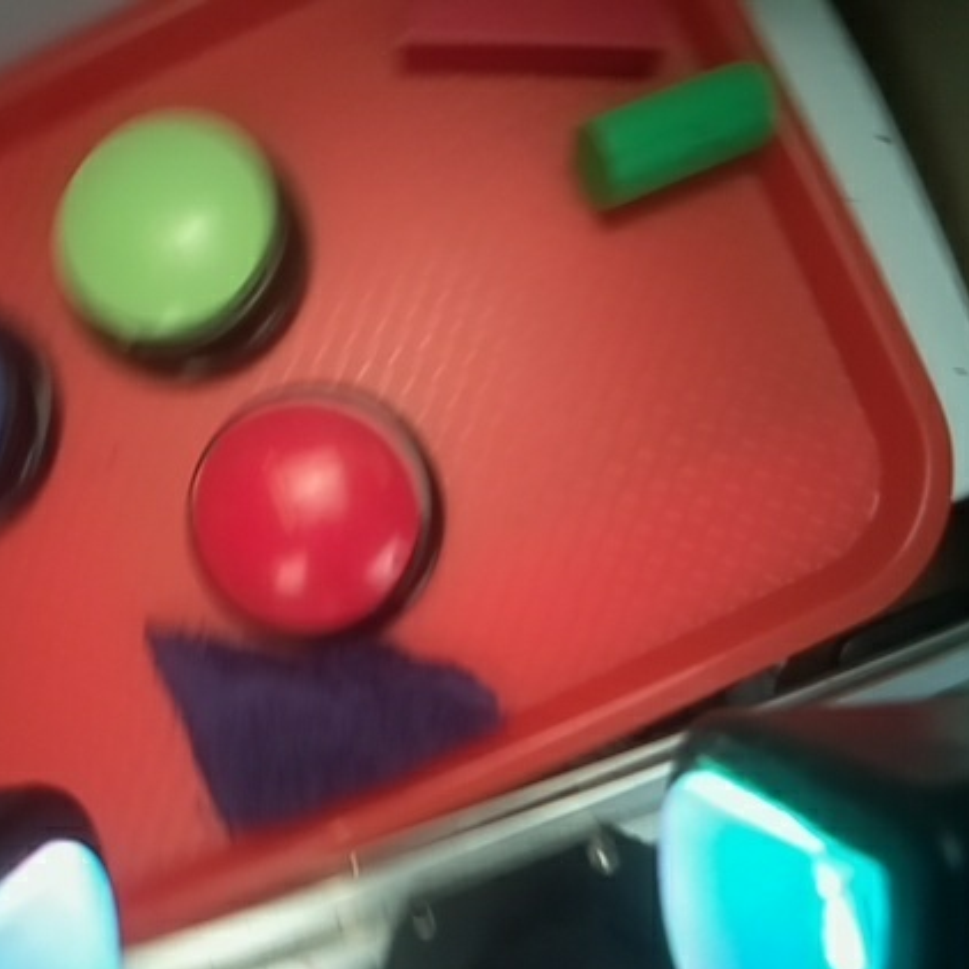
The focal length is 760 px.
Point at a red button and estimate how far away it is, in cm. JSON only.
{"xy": [306, 513], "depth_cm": 23.6}
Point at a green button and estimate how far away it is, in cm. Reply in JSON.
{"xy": [168, 226], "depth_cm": 24.1}
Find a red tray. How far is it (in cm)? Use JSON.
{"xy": [708, 460], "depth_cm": 26.3}
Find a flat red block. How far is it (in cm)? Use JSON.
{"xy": [529, 37], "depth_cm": 25.6}
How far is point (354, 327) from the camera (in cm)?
27.0
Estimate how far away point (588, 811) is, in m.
0.250
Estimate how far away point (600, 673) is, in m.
0.263
